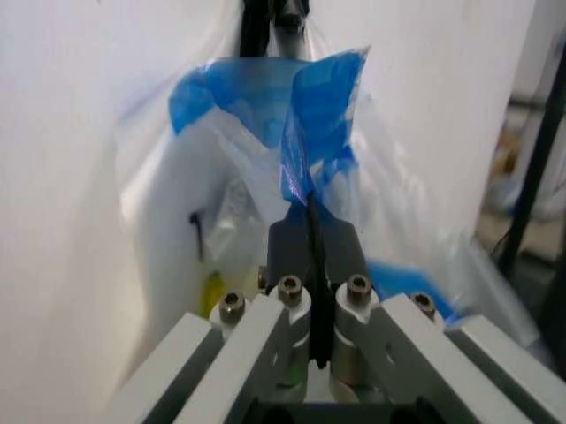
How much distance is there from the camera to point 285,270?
0.321 feet

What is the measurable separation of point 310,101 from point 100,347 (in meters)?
0.25

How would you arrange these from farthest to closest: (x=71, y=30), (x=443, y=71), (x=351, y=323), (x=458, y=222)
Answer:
(x=458, y=222) → (x=443, y=71) → (x=71, y=30) → (x=351, y=323)

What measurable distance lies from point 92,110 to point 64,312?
0.420 feet

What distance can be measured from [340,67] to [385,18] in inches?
9.18

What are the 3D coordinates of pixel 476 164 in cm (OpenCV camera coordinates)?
(35.3, -6.8, 51.6)

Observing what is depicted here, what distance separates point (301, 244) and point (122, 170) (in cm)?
18.5

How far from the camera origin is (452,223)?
0.53 metres

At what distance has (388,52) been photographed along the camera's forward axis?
33.8cm

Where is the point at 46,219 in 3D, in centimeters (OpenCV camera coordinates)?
(-17.6, 0.3, 21.3)

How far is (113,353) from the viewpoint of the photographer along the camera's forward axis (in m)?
0.27

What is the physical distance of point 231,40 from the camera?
236mm

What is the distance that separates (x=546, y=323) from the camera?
66.7 centimetres

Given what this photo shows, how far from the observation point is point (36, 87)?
19.0cm

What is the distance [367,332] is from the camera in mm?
83

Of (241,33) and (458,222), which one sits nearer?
(241,33)

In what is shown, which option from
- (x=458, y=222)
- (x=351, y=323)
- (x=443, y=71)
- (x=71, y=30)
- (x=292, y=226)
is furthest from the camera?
(x=458, y=222)

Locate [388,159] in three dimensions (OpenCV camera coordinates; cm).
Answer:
(14.6, -5.6, 38.8)

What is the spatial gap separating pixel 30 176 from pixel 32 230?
0.104ft

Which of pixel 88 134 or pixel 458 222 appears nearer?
pixel 88 134

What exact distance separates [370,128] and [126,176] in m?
0.28

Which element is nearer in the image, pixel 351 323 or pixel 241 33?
pixel 351 323

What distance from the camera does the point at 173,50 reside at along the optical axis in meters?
0.23
